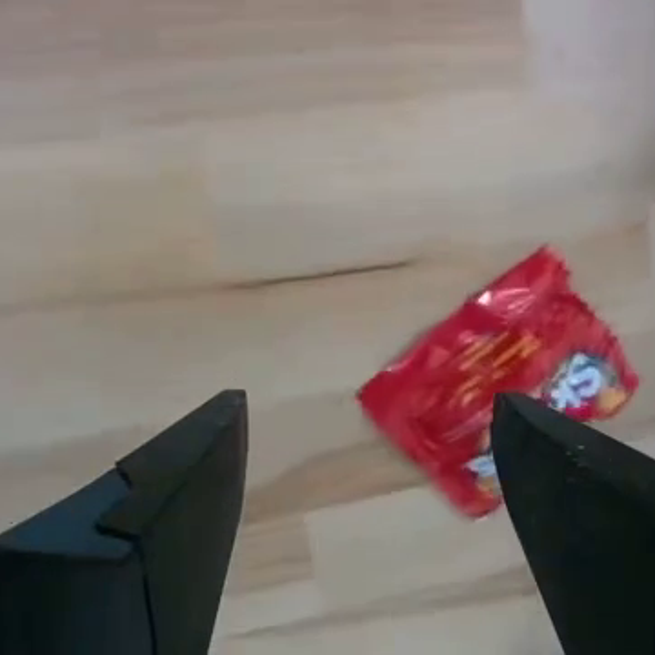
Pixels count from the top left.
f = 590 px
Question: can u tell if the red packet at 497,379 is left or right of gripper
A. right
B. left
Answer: A.

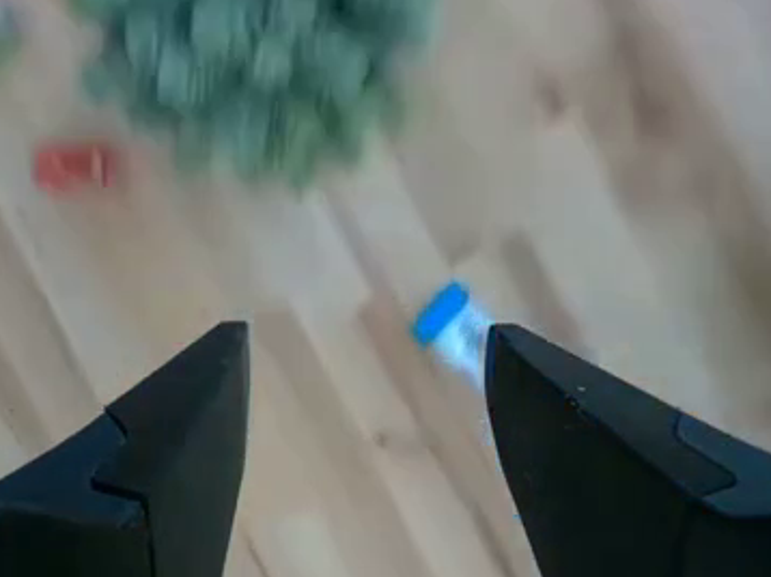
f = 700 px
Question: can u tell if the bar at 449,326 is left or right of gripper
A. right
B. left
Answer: A.

